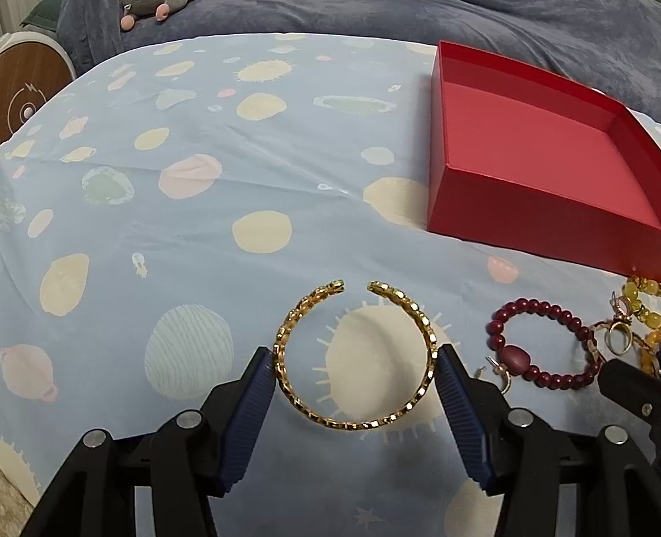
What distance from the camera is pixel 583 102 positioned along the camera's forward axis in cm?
28.5

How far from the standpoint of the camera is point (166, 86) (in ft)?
1.066

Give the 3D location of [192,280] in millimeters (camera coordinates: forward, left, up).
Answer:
(175, 74, -6)

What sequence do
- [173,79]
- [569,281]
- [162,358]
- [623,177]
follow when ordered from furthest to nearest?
[173,79], [623,177], [569,281], [162,358]

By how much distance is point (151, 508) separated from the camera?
107mm

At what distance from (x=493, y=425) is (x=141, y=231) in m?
0.211

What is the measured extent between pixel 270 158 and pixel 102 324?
157 millimetres

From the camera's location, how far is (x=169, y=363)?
0.148 metres

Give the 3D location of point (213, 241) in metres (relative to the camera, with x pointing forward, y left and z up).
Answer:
(0.191, 0.068, 0.015)

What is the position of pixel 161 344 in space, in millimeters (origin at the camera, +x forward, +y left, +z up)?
(153, 84, -37)

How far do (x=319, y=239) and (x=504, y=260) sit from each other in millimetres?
108

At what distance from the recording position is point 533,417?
0.069 meters

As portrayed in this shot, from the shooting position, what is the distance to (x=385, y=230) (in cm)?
19.6

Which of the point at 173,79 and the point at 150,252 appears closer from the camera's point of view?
the point at 150,252

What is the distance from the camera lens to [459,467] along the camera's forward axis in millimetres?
121

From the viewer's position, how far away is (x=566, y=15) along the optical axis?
0.770 meters

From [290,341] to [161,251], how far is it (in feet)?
0.319

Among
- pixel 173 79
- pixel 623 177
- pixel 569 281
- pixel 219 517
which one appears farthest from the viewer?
pixel 173 79

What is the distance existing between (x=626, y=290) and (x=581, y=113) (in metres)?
0.255

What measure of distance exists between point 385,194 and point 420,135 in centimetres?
8.3

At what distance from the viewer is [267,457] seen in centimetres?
12.6

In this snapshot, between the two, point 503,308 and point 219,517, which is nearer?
point 219,517

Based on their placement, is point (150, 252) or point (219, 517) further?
point (150, 252)
